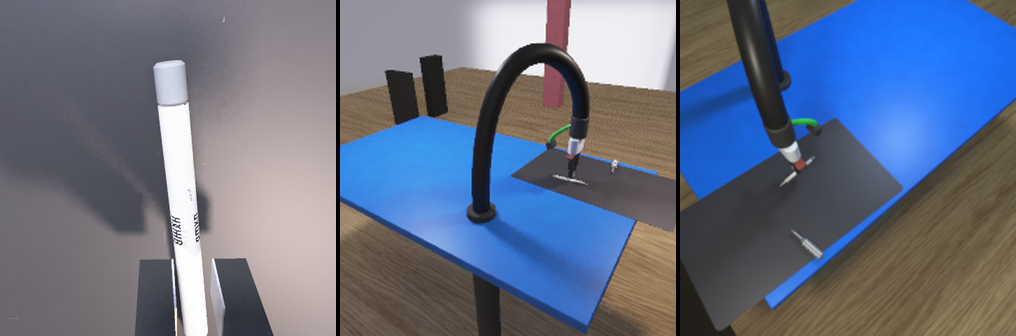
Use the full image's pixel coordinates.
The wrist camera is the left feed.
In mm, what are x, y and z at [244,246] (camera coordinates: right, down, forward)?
(29, 30, 137)

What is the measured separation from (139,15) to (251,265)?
10.0cm

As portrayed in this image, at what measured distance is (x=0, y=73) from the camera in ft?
0.364

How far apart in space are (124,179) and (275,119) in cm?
5.6

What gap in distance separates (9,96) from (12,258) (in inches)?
2.55

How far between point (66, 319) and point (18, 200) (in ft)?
0.191

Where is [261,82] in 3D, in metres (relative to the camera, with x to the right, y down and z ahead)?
(0.030, -0.027, 0.114)

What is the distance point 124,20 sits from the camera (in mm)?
106

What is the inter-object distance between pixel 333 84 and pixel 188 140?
1.96 inches

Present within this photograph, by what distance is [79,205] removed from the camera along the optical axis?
12.9 cm

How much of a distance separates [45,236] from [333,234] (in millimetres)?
110

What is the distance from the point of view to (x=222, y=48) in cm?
11.0

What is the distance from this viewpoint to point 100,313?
148mm

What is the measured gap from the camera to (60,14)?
0.105 meters

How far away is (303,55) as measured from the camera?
112mm

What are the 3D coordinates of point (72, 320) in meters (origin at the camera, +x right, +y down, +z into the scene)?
(-0.041, 0.065, 0.149)

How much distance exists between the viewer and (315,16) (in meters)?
0.108

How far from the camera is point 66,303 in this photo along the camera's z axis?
146 mm
